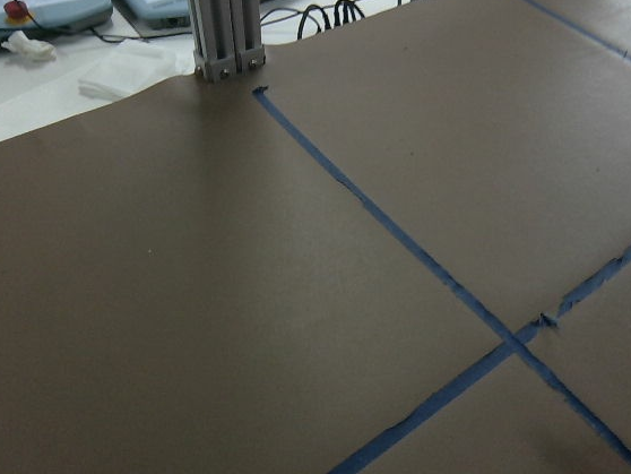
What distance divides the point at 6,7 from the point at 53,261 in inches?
20.39

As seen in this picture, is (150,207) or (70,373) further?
(150,207)

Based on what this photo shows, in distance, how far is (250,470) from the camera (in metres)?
0.31

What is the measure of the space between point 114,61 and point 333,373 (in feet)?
1.86

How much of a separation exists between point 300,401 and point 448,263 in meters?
0.16

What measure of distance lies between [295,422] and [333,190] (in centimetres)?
20.2

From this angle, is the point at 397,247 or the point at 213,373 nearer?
the point at 213,373

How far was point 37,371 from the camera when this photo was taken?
0.34 m

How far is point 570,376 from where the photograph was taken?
1.146ft

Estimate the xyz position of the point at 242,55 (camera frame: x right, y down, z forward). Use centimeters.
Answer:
(-7.3, -18.1, 53.0)

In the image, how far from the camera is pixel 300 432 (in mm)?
322

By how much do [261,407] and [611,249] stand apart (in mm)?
303

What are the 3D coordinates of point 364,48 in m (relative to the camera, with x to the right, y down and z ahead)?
(0.055, -0.213, 0.593)

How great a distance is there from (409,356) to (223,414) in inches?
5.04

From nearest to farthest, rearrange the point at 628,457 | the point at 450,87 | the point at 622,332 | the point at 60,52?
1. the point at 628,457
2. the point at 622,332
3. the point at 450,87
4. the point at 60,52

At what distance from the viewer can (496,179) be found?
467 mm

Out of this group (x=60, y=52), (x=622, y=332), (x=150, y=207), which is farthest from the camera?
(x=60, y=52)

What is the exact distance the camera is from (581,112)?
53.1 centimetres

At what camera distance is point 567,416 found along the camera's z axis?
33.1 centimetres

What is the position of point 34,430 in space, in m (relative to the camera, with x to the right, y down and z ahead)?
(-0.170, 0.117, 0.320)

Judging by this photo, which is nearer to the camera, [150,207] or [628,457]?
[628,457]

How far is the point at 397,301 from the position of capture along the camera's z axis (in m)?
0.38

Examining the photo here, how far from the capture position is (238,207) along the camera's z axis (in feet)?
1.44
